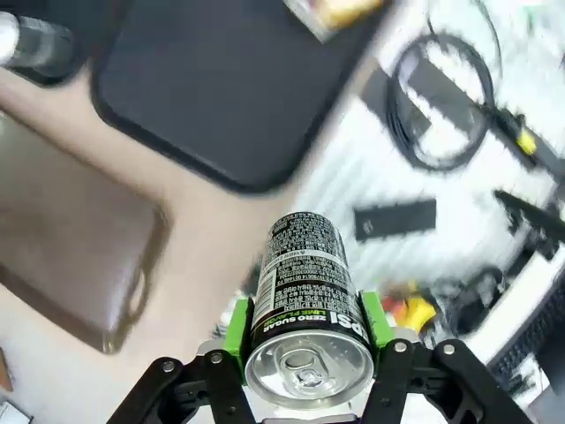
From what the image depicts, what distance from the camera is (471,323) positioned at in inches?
22.81

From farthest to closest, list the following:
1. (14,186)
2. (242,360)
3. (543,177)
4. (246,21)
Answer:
(543,177) → (14,186) → (246,21) → (242,360)

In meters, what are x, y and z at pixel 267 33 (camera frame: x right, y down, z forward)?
(-0.016, -0.191, 0.297)

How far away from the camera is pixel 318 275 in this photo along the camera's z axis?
5.37 inches

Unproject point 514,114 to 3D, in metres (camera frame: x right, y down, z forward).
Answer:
(0.429, -0.189, 0.463)

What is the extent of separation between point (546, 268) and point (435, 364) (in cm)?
71.4

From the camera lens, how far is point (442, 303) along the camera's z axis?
0.587m

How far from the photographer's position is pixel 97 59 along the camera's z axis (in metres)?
0.293

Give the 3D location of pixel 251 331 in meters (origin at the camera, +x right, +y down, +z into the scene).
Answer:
(-0.013, 0.048, 0.128)

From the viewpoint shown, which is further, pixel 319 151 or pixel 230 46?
pixel 319 151

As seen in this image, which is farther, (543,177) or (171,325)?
(543,177)

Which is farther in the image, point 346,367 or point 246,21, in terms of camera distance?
point 246,21

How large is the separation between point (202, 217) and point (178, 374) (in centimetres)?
28.7

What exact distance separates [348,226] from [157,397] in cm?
48.3

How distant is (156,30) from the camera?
288 mm

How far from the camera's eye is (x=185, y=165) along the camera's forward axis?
13.45 inches

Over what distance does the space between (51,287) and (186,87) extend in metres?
0.370

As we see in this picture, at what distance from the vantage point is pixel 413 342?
10.5 centimetres

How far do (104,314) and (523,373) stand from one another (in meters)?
1.034

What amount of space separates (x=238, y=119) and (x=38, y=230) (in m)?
0.330

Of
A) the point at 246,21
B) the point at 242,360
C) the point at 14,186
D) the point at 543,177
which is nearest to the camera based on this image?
the point at 242,360

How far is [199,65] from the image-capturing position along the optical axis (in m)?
0.307

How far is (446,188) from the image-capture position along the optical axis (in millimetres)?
527
